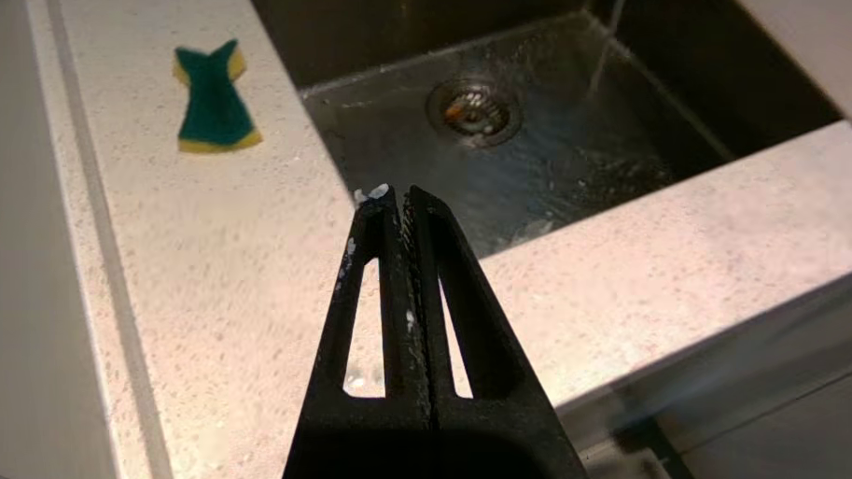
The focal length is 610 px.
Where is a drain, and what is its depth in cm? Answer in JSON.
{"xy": [474, 114], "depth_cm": 75.3}
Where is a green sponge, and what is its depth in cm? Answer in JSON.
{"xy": [217, 131], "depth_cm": 43.8}
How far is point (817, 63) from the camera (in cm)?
49.6
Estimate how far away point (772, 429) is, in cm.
83.2
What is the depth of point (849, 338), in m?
0.68
